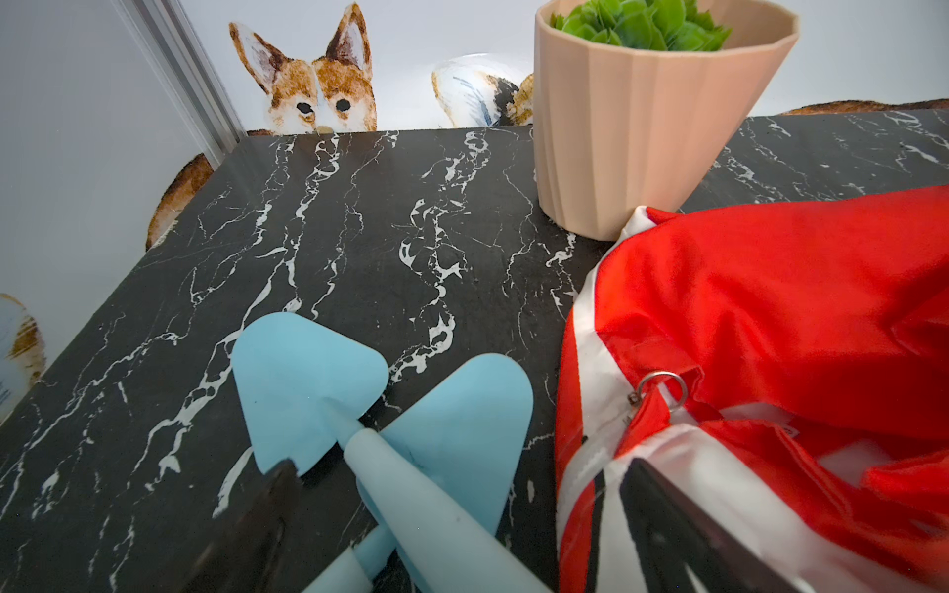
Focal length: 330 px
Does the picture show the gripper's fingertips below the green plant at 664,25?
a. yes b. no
a

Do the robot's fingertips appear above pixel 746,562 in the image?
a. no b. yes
b

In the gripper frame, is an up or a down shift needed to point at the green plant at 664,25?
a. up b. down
a

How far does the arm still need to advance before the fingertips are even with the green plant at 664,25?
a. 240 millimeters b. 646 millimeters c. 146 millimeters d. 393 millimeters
c

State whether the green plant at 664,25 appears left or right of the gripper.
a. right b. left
a

